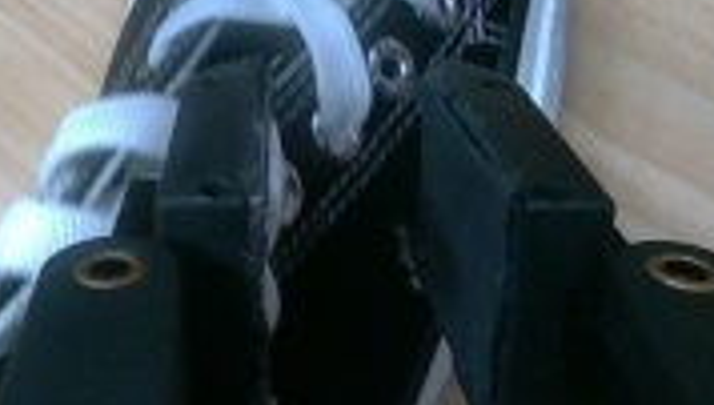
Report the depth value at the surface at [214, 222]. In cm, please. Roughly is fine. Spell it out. eight centimetres
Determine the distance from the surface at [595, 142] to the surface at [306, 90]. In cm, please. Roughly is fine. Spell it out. eight centimetres
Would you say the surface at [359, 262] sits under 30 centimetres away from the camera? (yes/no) yes
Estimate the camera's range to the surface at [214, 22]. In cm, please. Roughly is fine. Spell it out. fourteen centimetres
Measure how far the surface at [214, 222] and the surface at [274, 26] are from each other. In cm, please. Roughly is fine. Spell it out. seven centimetres
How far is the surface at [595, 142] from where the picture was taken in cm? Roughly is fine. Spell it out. nineteen centimetres
